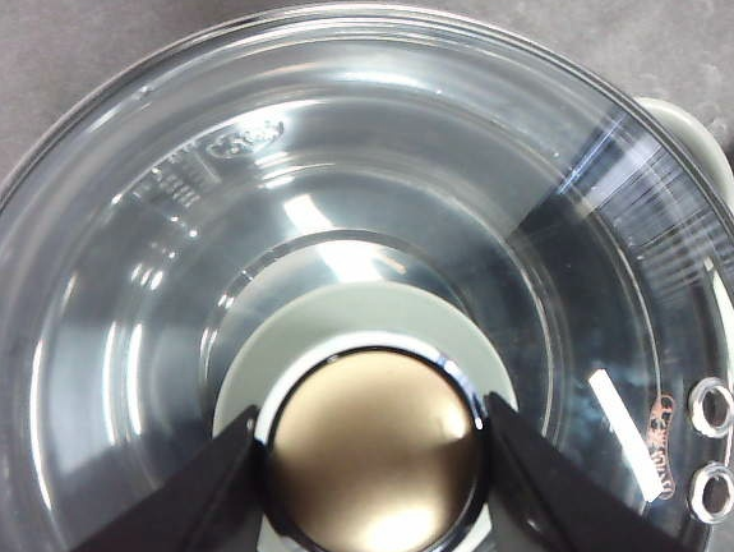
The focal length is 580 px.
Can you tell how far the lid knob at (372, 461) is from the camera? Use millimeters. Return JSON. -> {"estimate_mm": 104}
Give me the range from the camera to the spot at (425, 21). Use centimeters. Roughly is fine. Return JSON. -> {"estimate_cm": 19}
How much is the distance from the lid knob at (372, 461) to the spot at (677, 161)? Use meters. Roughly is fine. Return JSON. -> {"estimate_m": 0.14}
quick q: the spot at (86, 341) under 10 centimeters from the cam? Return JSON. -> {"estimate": false}
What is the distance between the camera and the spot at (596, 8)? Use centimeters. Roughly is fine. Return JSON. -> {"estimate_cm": 34}
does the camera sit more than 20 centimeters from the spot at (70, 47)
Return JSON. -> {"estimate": true}
